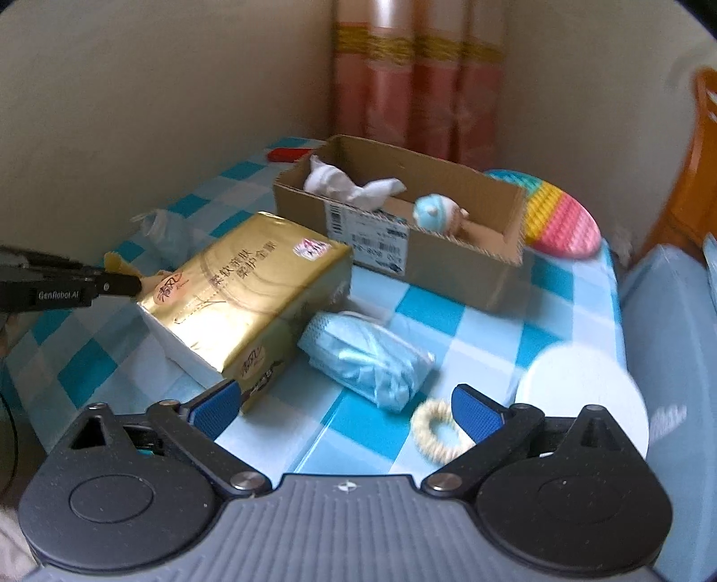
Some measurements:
In the depth comparison of the small blue plush toy and the cardboard box seen at (469,267), the closer one is the cardboard box.
The estimated width of the blue mask is 4.7 cm.
The distance from the camera to the cream scrunchie is 20.2 cm.
The longest measurement of the blue mask is around 8.2 cm.
In camera coordinates, the blue mask has a depth of 21.0 cm.
